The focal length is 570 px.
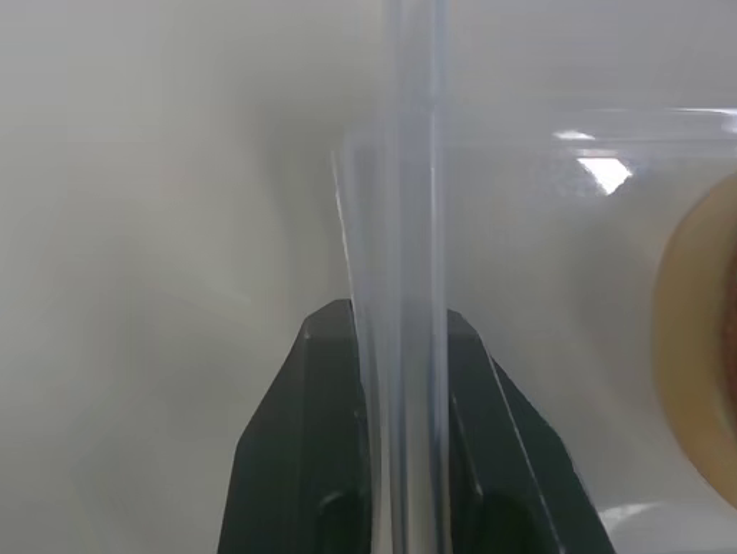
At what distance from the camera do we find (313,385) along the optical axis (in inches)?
2.75

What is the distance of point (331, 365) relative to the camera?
7.2 centimetres

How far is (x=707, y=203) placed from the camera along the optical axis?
11.6 cm

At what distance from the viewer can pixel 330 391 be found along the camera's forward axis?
2.71 inches

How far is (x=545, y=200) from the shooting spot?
128mm

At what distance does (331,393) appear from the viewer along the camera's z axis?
0.069 meters

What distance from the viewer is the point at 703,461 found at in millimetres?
104

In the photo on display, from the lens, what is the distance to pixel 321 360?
0.241 feet

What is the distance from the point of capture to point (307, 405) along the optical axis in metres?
0.068
